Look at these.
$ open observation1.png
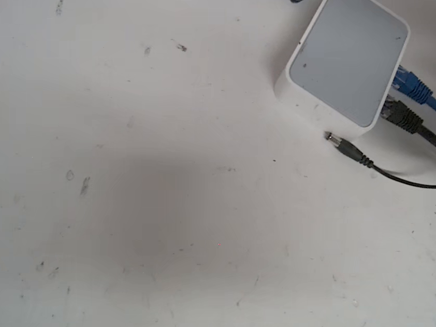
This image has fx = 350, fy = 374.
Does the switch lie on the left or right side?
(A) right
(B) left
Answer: A
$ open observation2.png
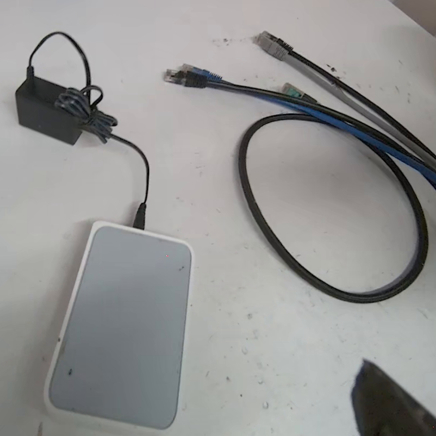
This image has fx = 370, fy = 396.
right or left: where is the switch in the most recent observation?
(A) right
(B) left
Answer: B
